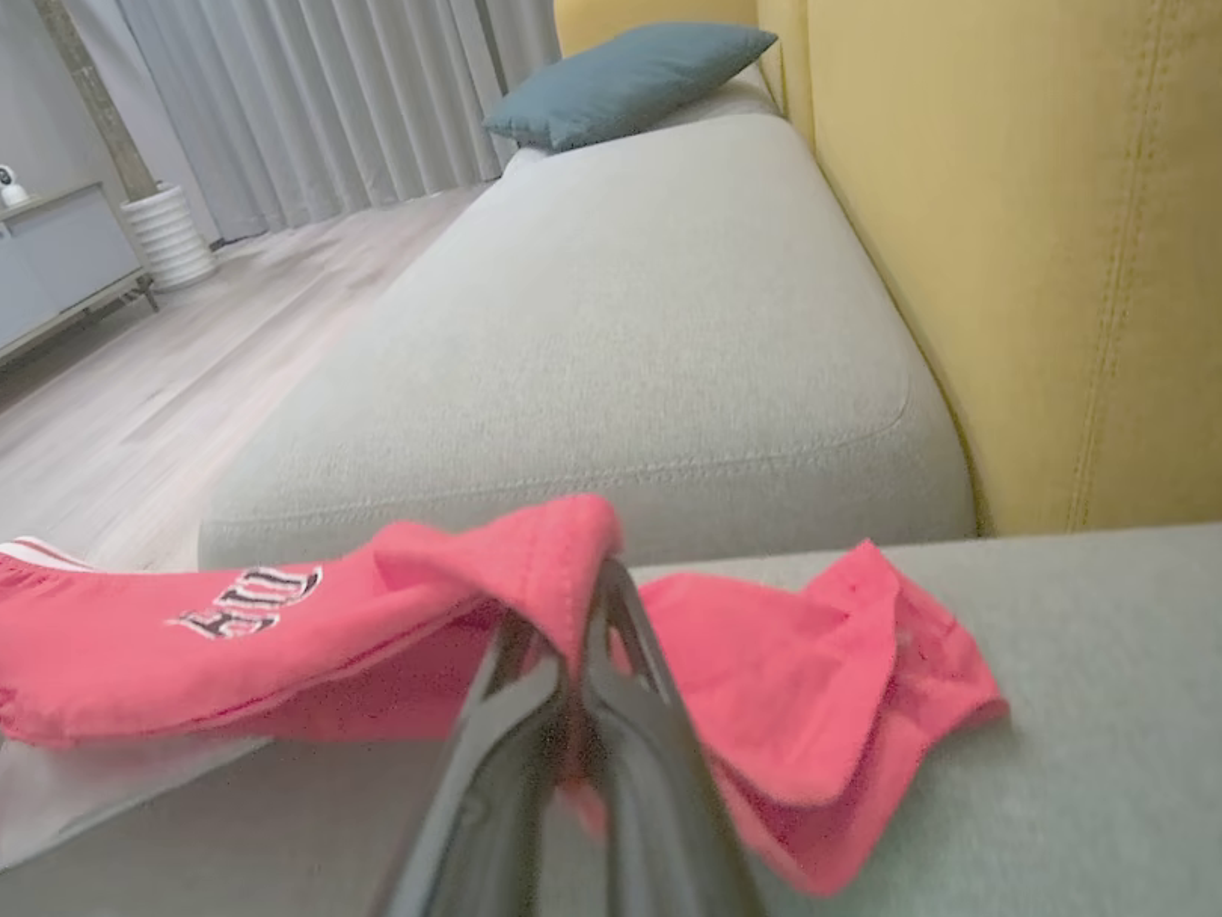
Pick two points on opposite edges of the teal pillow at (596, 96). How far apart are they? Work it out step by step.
Real span ≈ 51.9 cm
Opposite edges: (506, 136), (753, 28)
Span in pixels = √((753 − 506)² + (136 − 28)²) = 270 px
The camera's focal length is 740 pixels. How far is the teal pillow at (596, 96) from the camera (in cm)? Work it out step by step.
Distance from the camera = focal length × real span ÷ span in pixels = 740 × 51.9 ÷ 270 = 142.2 cm
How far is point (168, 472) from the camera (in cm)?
153.1
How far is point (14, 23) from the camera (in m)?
2.713
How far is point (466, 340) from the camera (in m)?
0.625
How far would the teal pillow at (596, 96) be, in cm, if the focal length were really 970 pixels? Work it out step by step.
Distance from the camera = focal length × real span ÷ span in pixels = 970 × 51.9 ÷ 270 = 186.5 cm
